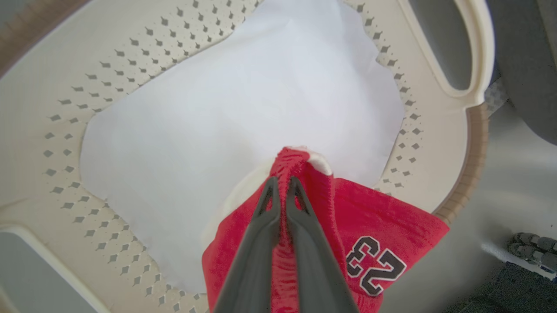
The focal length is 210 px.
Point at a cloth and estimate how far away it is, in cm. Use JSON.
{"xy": [289, 86], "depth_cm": 21.7}
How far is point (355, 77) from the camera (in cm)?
21.2
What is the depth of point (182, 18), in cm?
17.0
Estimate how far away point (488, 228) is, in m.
0.341
